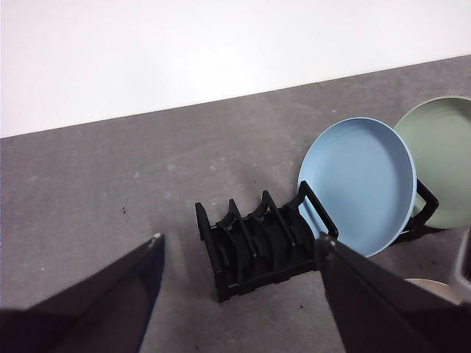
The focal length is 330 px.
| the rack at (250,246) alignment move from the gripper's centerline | 1 centimetre to the right / 17 centimetres down |
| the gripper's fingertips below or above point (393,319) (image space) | above |
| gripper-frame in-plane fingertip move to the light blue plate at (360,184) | 18 centimetres to the right, 11 centimetres down |
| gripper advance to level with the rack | 27 centimetres |
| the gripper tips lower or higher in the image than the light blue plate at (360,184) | lower |
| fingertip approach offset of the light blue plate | 34 centimetres |
